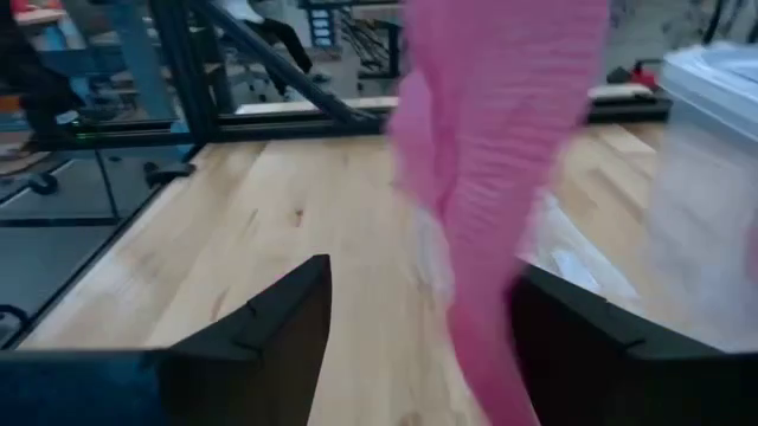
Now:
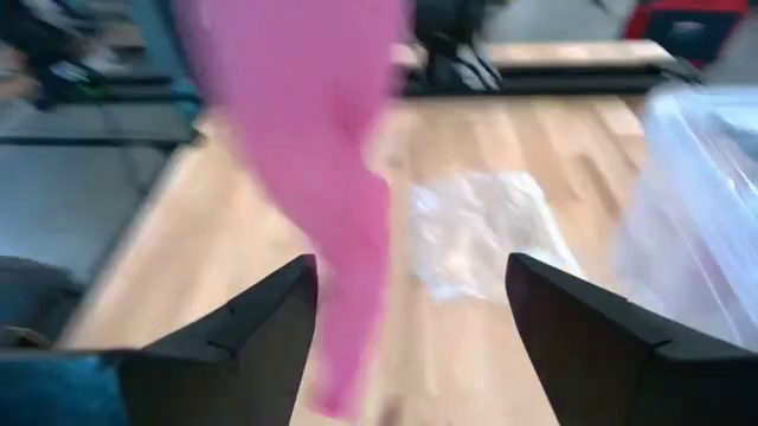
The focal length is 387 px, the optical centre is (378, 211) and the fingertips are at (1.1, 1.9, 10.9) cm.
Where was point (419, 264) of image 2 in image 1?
[430, 271]
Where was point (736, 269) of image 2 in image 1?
out of view
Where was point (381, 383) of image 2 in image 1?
[395, 395]
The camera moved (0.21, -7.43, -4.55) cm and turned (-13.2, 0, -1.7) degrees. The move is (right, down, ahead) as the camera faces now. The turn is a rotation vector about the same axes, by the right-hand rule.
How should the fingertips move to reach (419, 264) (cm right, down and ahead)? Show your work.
Match in image 1: (430, 271)
Lens distortion: small
With the camera's turn undone = (430, 271) rotated by (13.2, 0, 1.7) degrees = (429, 183)
Disparity in y = 183 - 264 = -81 px
Pixels from centre = 183 - 211 = -28 px
Depth = (focal length × move down - pixels from centre × move ahead) / disparity = (387 × (-7.43) - (-28) × (-4.55)) / (-81) = (-2875.41 - 127.4) / (-81) = -3002.81 / (-81) = 37.1 cm
Right of the camera = (x - centre x) × depth / focal length = (419 - 378) × 37.1 / 387 = 3.9 cm
Down from the camera = (y - centre y) × depth / focal length = (264 - 211) × 37.1 / 387 = 5.1 cm
From the fingertips = (right, down, depth) - fingertips = (3.9, 5.1, 37.1) - (1.1, 1.9, 10.9) = (2.8, 3.2, 26.2) cm
Between the fingers? no
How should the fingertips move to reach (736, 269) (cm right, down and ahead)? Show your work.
Match in image 1: out of view, so can't triangulate
Estimated depth ≈ 19.1 cm
Right of the camera ≈ 17.9 cm
Down from the camera ≈ 2.9 cm
From the fingertips = (right, down, depth) - fingertips = (17.9, 2.9, 19.1) - (1.1, 1.9, 10.9) = (16.8, 1.0, 8.2) cm
Between the fingers? no
